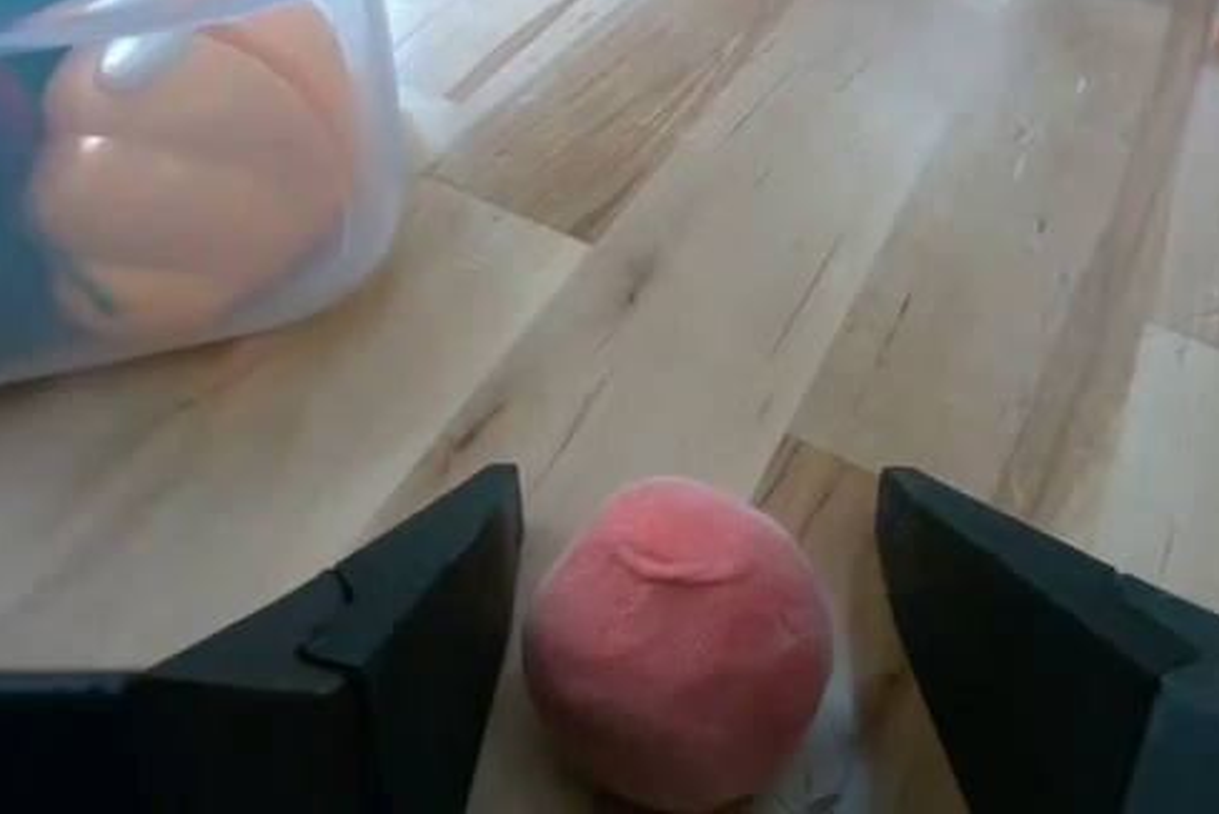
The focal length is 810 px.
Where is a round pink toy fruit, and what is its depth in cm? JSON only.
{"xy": [674, 634], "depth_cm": 7.6}
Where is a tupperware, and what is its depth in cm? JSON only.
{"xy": [118, 146], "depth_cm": 10.2}
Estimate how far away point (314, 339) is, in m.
0.13
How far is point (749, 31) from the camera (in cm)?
17.5
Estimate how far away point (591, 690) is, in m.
0.08
